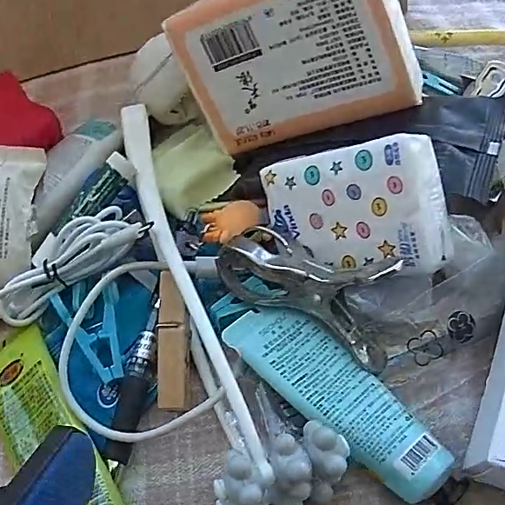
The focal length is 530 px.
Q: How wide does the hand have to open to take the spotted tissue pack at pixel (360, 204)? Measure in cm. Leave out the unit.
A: 4.7
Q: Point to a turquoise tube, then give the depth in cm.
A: (342, 388), 20.1 cm
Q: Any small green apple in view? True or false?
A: False
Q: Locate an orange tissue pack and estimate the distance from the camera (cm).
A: (299, 48), 24.0 cm
